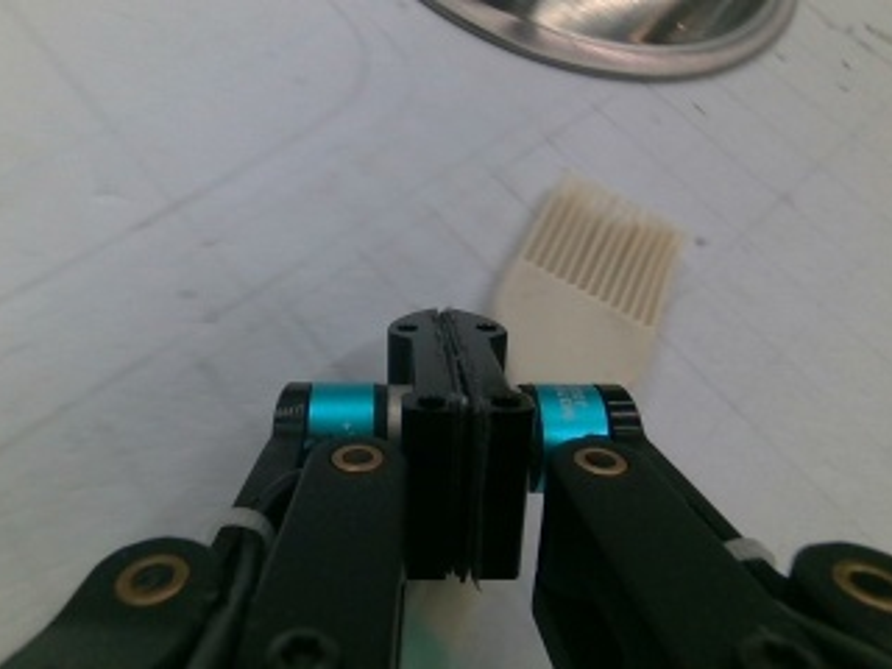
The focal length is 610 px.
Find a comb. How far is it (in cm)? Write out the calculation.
Pixel: (592, 280)
Edges: (505, 268), (663, 313)
Span in the image = √((663 - 505)² + (313 - 268)²) = 164 px
Real span ≈ 3.6 cm
Depth = focal length × real span / span in the image = 610 × 3.6 / 164 = 13.4 cm
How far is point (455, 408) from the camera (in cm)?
6.7
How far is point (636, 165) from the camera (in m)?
0.150
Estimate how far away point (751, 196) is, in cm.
15.1
